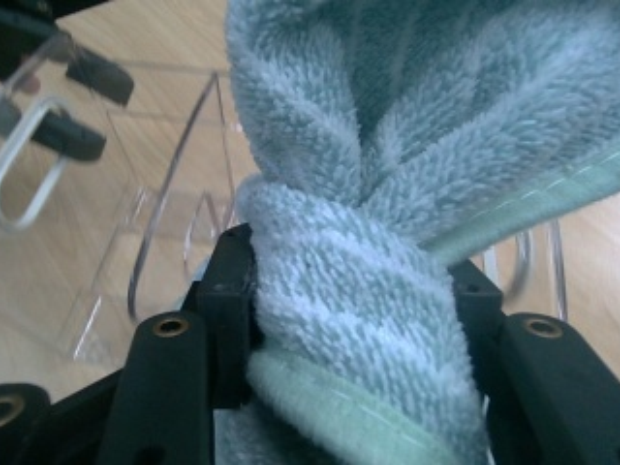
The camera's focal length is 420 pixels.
Query: Camera-to-light blue-green towel located at [367, 291] range?
Result: About 7.0 cm.
Query: How far into the scene is pixel [276, 272], counting from the camera?
Result: About 7.6 cm.
Query: camera to pixel [520, 194] distance pls
Result: About 7.5 cm.
Query: What's the distance between pixel [520, 194] and pixel [541, 326]?
Result: About 2.3 cm.
